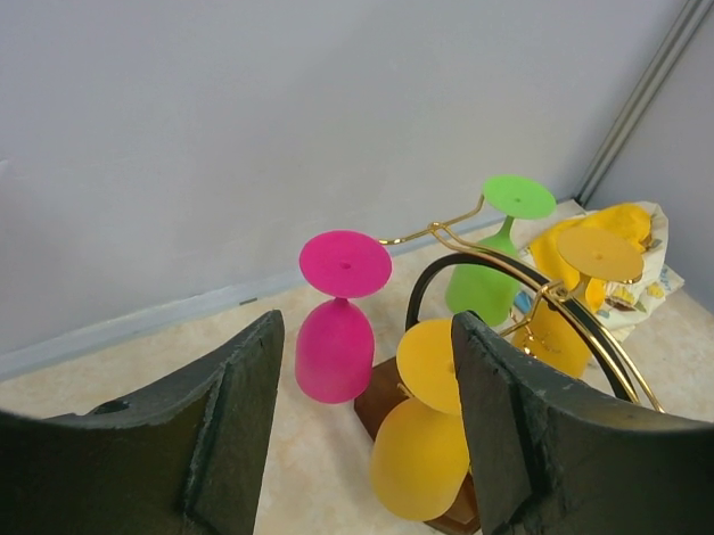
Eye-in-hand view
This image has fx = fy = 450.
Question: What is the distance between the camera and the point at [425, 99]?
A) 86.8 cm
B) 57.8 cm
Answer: B)

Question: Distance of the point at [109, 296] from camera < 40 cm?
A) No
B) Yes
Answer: A)

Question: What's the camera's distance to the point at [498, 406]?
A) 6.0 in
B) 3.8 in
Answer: B)

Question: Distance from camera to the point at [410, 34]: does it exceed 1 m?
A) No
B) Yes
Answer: A)

